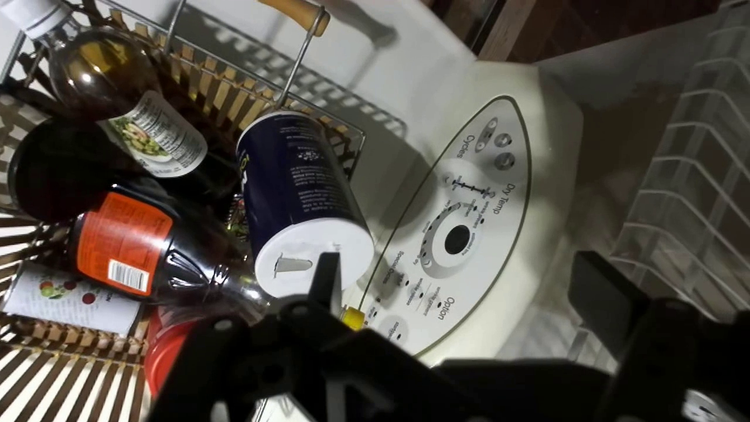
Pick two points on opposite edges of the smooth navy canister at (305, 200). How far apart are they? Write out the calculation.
True size ~ 8.0 cm
Endpoints: (245, 210), (352, 194)
Apparent size = sqrt((352 - 245)**2 + (210 - 194)**2) = 108 px
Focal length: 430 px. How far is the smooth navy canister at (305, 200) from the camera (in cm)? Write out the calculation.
Distance from the camera = focal length * true size / apparent size = 430 * 8.0 / 108 = 31.9 cm
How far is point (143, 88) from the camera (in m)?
0.312
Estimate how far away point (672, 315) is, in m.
0.112
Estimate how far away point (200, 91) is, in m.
0.366
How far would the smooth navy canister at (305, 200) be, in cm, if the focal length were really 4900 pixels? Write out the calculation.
Distance from the camera = focal length * true size / apparent size = 4900 * 8.0 / 108 = 363.0 cm
